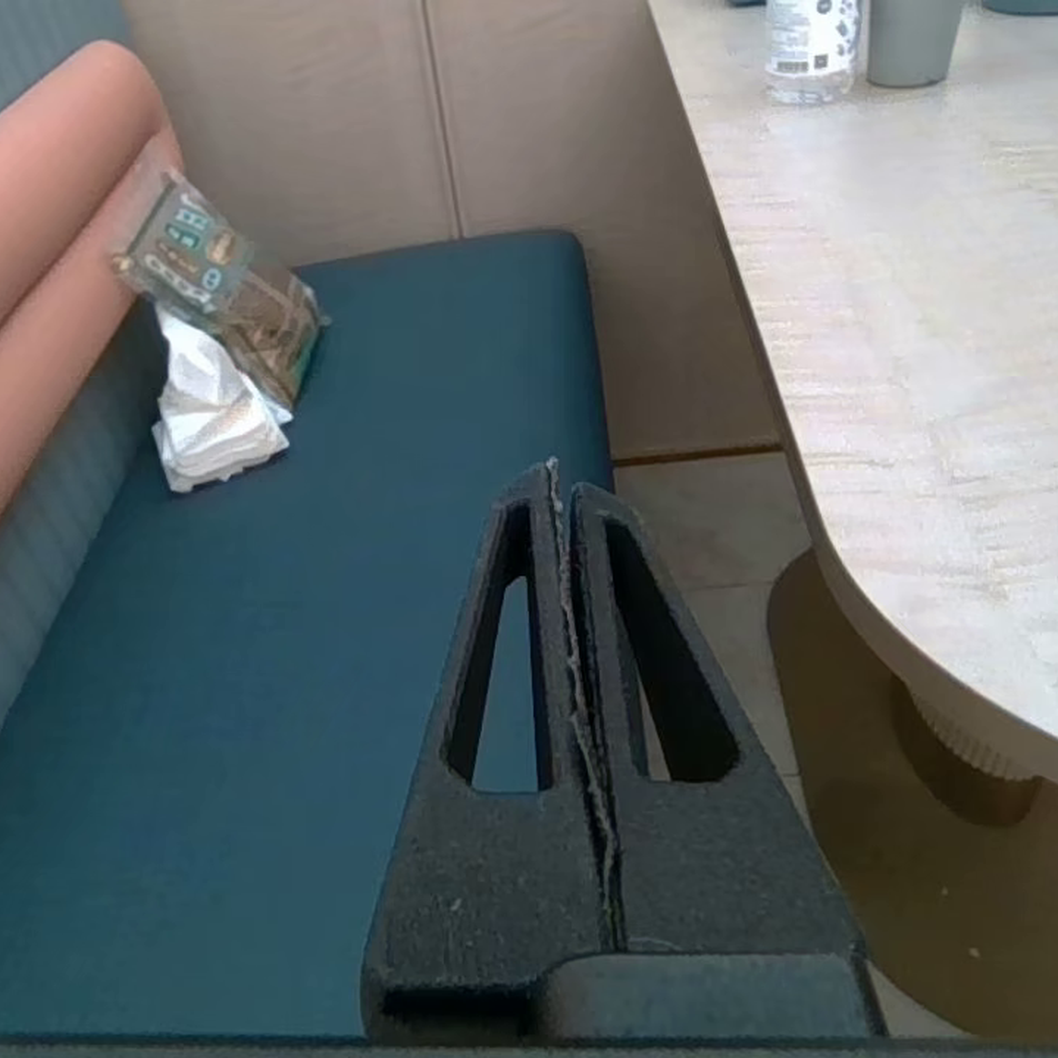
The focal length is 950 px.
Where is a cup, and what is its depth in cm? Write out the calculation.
Location: (913, 56)
Opposite edges: (870, 44), (954, 44)
Apparent size = 954 - 870 = 84 px
Real size ~ 6.3 cm
Depth = focal length * real size / apparent size = 950 * 6.3 / 84 = 71.2 cm
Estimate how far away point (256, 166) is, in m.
1.443
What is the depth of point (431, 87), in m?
1.351
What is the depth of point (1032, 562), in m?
0.354
